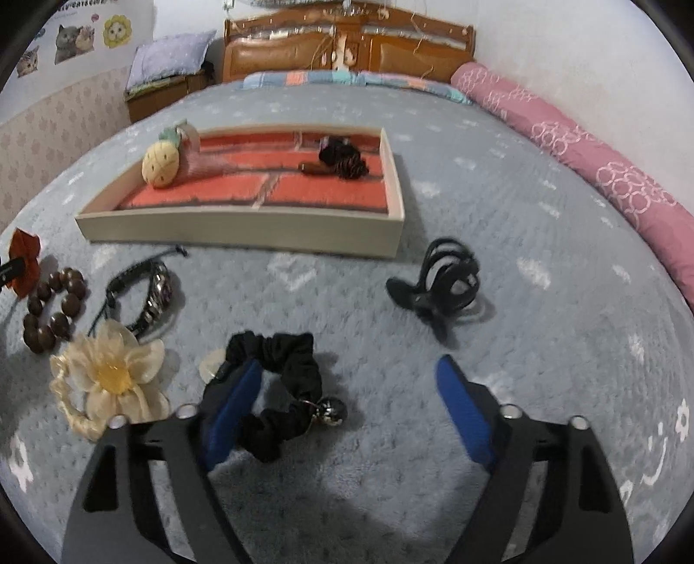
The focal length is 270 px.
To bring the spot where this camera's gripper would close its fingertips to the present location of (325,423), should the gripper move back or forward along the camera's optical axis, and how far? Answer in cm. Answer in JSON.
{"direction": "back", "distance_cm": 2.0}

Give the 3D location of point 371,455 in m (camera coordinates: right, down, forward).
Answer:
(0.010, 0.075, 0.100)

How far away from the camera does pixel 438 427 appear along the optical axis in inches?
4.29

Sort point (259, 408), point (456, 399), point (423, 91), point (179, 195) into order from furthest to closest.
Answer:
1. point (423, 91)
2. point (179, 195)
3. point (259, 408)
4. point (456, 399)

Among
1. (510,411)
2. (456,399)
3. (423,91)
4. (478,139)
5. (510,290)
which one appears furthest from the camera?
(423,91)

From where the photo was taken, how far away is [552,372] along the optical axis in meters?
0.124

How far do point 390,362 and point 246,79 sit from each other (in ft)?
5.283

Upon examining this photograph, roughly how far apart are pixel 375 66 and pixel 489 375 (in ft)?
6.260

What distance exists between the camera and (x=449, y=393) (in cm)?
9.3

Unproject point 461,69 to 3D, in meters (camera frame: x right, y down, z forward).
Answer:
(0.723, -1.371, 1.167)

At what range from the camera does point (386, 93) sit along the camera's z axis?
0.946m

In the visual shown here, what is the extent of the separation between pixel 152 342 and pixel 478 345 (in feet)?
0.621

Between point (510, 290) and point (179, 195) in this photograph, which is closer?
point (510, 290)

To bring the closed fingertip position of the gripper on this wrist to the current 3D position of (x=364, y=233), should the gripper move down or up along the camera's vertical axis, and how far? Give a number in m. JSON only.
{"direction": "up", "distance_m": 0.071}

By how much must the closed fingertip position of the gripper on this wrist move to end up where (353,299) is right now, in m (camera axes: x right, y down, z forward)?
(0.002, -0.028, 0.037)

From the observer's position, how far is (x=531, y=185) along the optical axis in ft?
1.089

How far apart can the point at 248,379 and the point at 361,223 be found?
117mm

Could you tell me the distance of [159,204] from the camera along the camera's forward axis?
0.228 meters

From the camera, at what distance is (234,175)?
27.0 cm

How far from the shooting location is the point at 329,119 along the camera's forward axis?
0.479 metres

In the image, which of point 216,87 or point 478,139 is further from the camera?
point 216,87

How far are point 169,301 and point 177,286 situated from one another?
0.014 metres

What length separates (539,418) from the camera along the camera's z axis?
105mm

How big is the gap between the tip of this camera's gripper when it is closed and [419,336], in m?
0.045

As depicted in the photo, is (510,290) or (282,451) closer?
(282,451)

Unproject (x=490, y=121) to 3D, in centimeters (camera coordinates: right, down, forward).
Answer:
(55.8, -63.9, 79.1)

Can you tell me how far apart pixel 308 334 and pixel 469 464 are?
0.102m
